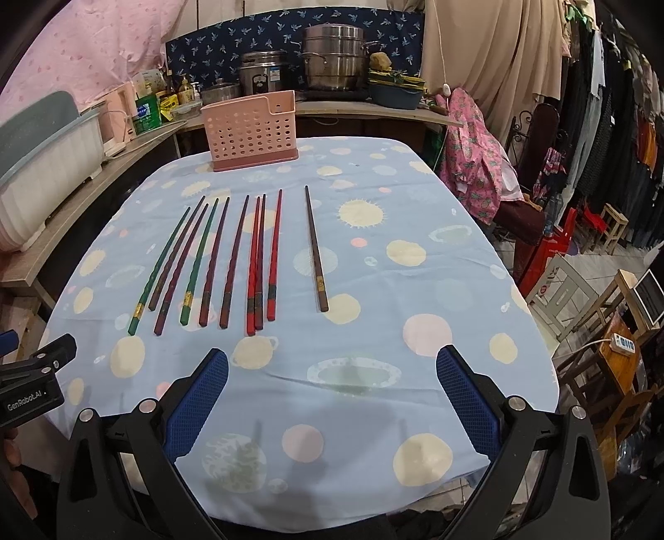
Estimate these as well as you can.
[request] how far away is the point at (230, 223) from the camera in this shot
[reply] 335 millimetres
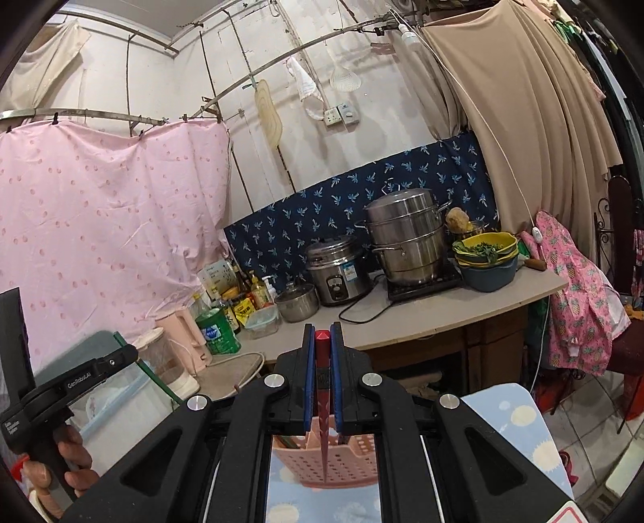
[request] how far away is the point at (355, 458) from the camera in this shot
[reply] 282 millimetres
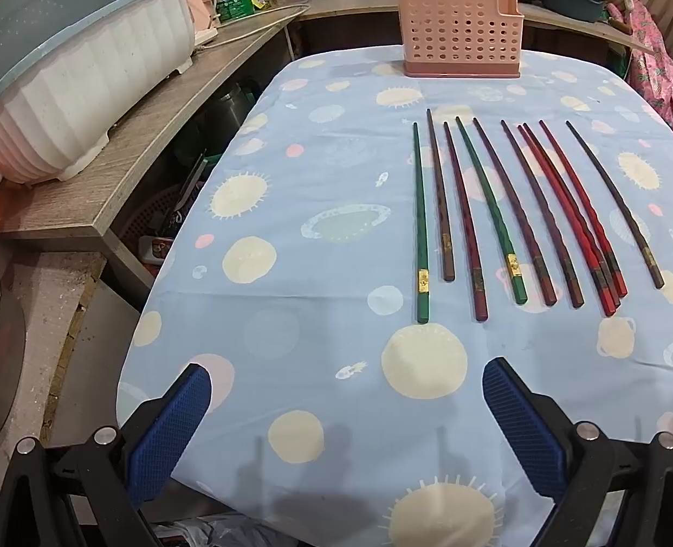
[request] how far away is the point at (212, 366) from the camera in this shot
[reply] 224 millimetres
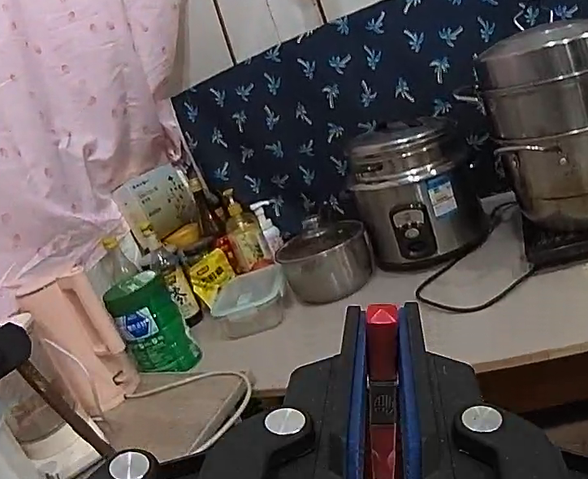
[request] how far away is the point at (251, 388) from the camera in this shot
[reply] 774 millimetres
